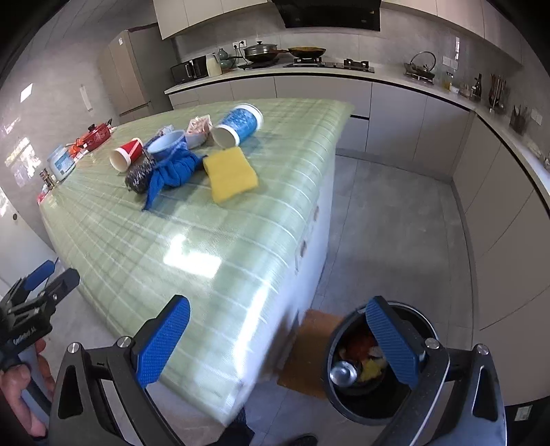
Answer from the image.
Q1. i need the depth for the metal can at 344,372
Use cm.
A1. 36.0 cm

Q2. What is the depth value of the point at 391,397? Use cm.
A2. 32.4 cm

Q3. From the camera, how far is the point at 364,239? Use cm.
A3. 122.2 cm

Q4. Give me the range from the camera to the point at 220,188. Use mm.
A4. 261 mm

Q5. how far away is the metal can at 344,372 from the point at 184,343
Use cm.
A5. 35.2 cm

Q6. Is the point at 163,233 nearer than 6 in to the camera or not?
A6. no

